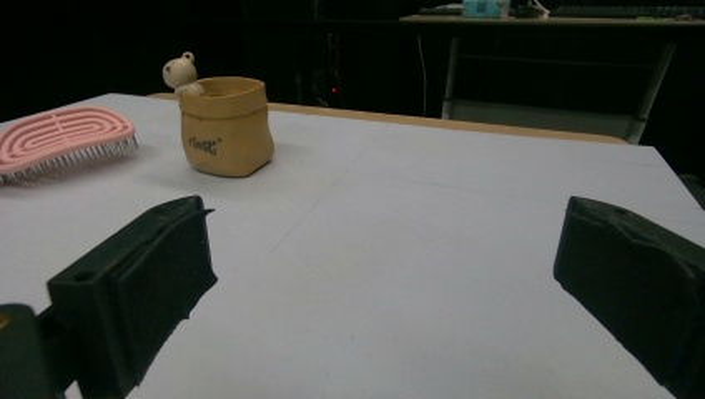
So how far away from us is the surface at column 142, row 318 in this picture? 6.5 centimeters
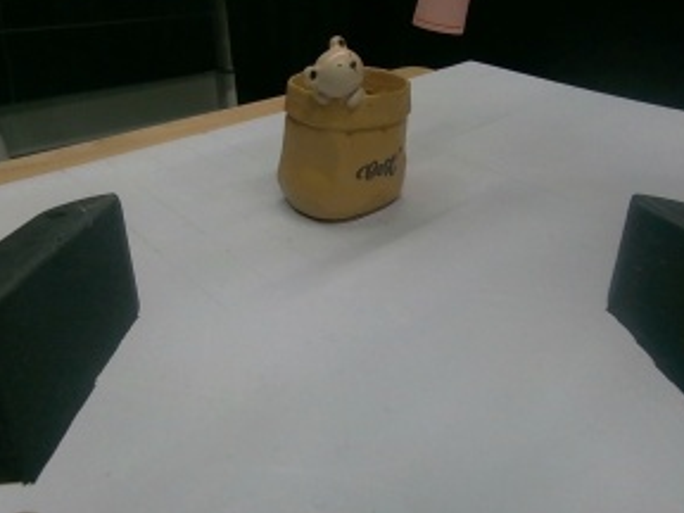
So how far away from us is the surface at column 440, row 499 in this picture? 17.2 centimeters
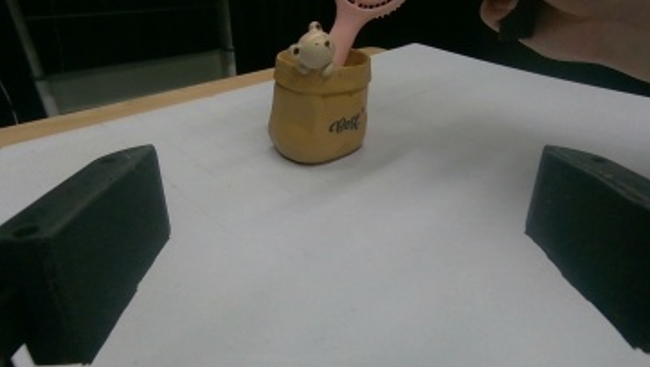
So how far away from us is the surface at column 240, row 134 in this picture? 37.0 centimeters
